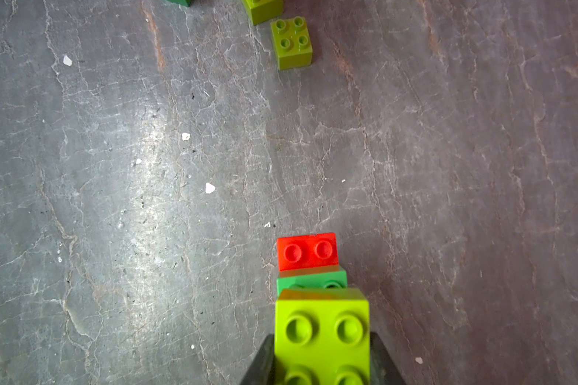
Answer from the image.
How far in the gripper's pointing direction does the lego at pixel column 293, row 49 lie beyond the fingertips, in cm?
About 19.2cm.
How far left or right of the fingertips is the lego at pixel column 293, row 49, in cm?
Left 2.2cm.
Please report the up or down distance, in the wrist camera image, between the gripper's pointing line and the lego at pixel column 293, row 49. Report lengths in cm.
Up 10.5cm.
